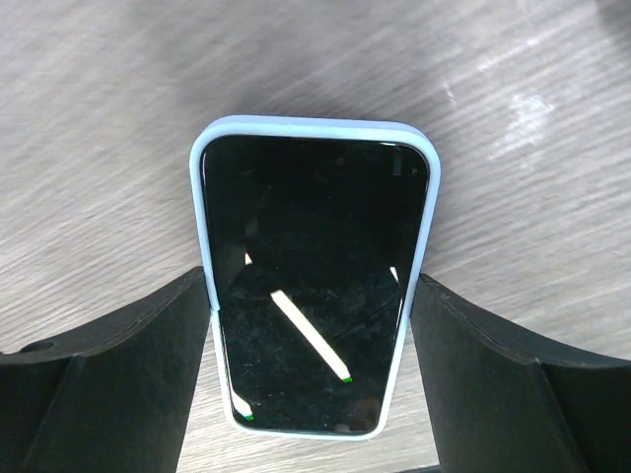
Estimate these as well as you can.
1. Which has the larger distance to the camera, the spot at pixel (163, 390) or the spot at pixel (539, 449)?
The spot at pixel (163, 390).
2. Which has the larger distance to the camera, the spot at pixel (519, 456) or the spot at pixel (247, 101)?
The spot at pixel (247, 101).
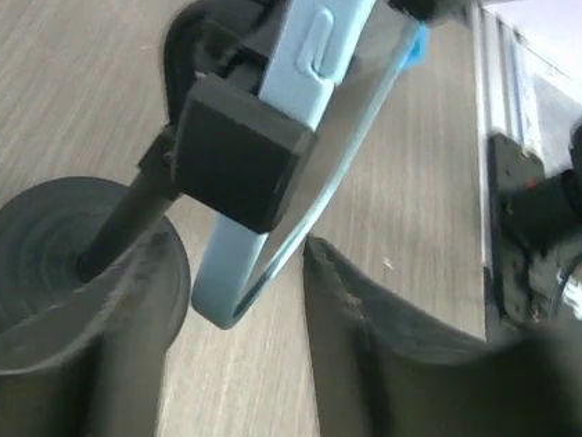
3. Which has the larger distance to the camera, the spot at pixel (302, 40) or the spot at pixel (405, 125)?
The spot at pixel (405, 125).
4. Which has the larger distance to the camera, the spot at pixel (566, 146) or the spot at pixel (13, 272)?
The spot at pixel (566, 146).
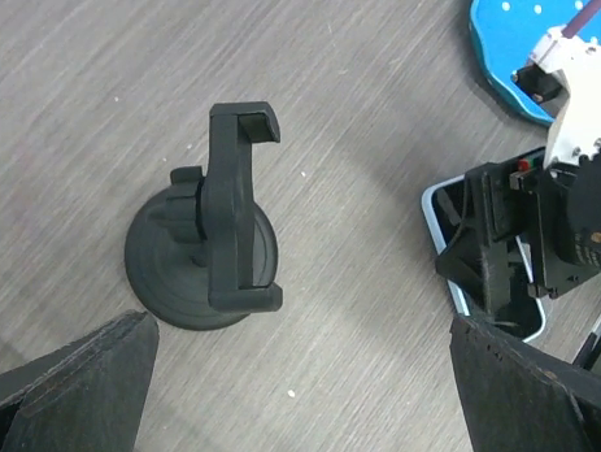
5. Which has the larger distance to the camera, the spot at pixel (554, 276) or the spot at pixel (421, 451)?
The spot at pixel (421, 451).
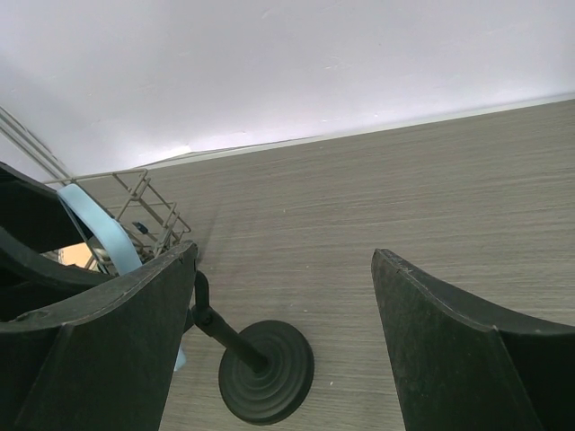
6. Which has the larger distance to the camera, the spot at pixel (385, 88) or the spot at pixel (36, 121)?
The spot at pixel (36, 121).
